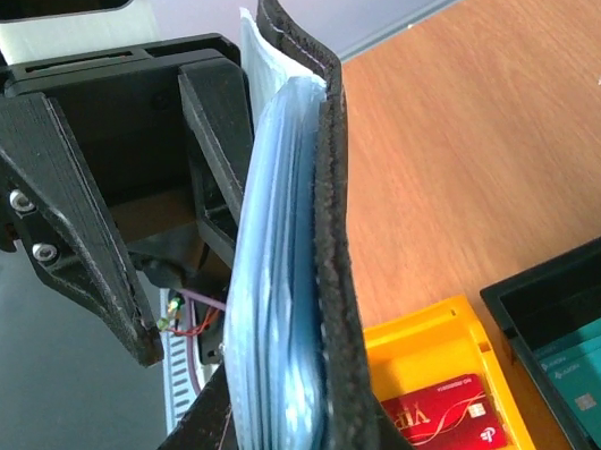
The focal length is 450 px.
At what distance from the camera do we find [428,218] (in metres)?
0.45

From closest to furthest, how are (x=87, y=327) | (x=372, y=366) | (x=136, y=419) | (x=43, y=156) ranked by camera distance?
(x=43, y=156), (x=372, y=366), (x=136, y=419), (x=87, y=327)

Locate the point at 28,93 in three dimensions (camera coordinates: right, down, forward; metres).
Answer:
(-0.077, -0.037, 0.122)

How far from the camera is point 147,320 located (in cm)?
10.0

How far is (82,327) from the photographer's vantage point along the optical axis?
1.894ft

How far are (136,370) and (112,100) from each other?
447mm

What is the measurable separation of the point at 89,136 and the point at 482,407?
0.34 metres

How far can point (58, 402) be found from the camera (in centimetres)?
53.7

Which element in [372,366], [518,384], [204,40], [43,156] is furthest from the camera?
[372,366]

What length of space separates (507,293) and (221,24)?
492 mm

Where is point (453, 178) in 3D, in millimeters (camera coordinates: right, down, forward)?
(154, -47, 456)

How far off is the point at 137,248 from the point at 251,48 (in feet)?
0.96

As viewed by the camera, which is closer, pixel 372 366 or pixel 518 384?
pixel 518 384

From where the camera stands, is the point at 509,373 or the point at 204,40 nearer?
the point at 204,40

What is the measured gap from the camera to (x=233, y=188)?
0.12 meters

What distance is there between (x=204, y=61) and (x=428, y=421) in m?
0.33

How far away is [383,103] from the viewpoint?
0.54m

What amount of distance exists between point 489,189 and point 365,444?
425 mm

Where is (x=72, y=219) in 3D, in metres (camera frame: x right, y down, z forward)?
(-0.055, -0.001, 0.106)

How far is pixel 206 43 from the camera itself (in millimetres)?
163

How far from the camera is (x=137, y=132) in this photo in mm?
148

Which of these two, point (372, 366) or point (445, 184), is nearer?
point (372, 366)

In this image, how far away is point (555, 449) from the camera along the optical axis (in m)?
0.33
